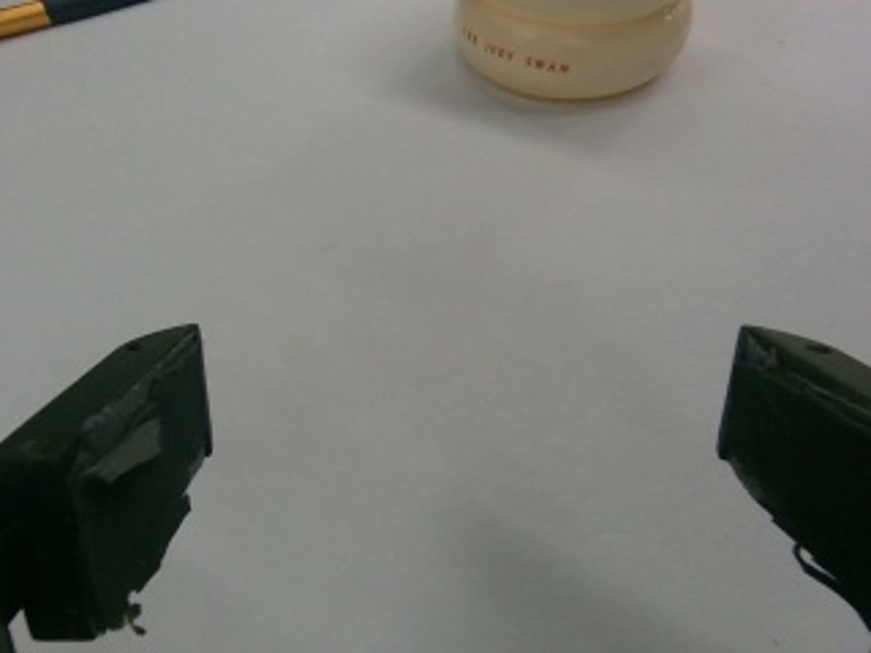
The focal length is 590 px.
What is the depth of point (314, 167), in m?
0.237
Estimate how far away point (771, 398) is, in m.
0.079
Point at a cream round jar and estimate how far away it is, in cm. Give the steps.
Location: (559, 47)
Opposite edges: (464, 50), (679, 50)
Size in pixels = 679 - 464 = 215 px
Actual size ≈ 8.9 cm
Depth = focal length * actual size / size in pixels = 590 * 8.9 / 215 = 24.4 cm
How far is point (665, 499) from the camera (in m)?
0.147
